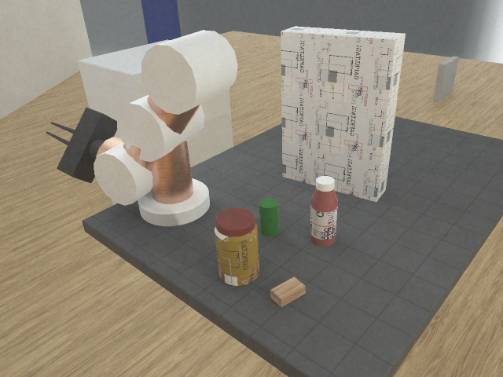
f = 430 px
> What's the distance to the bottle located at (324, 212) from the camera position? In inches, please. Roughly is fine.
28 inches
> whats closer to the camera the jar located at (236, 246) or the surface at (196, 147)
the jar located at (236, 246)
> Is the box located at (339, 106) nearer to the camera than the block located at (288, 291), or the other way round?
the block
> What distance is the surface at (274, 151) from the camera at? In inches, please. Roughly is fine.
43 inches
